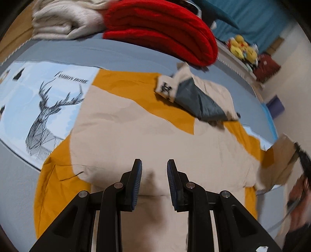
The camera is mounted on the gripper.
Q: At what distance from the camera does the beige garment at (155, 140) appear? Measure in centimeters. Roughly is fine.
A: 24 cm.
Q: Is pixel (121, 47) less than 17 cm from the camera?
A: no
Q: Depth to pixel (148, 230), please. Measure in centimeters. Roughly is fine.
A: The depth is 15 cm.
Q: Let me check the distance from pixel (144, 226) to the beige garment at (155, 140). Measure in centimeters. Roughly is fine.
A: Just about 17 cm.
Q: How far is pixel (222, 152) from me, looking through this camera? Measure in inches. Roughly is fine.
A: Close to 12 in.
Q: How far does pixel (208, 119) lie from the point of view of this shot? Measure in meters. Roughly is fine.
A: Around 0.31 m.
